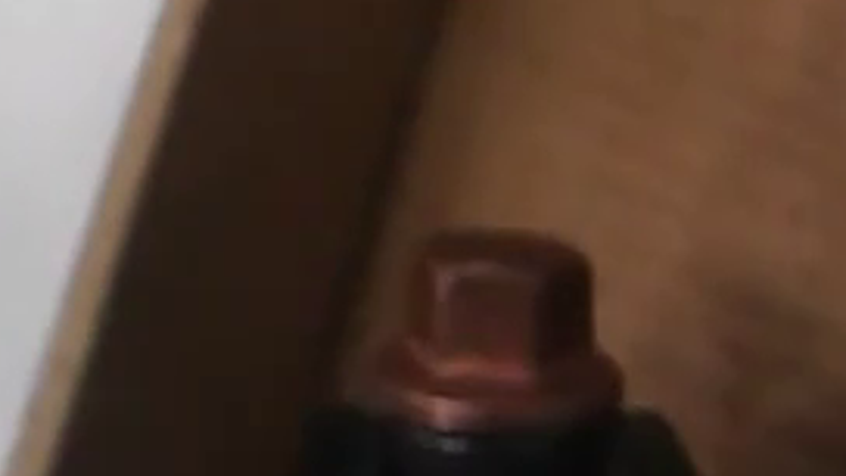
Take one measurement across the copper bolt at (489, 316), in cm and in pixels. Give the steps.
Real size ≈ 1.3 cm
Opposite edges: (489, 231), (489, 427)
Size in the image = 427 - 231 = 196 px
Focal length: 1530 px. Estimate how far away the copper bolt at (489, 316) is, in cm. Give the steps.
Distance from the camera = focal length · real size / size in the image = 1530 · 1.3 / 196 = 10.1 cm
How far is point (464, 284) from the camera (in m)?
0.104
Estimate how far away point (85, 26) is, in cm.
21.3
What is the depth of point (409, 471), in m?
0.103
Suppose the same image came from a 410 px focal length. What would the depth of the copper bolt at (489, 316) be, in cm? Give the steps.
Distance from the camera = focal length · real size / size in the image = 410 · 1.3 / 196 = 2.7 cm
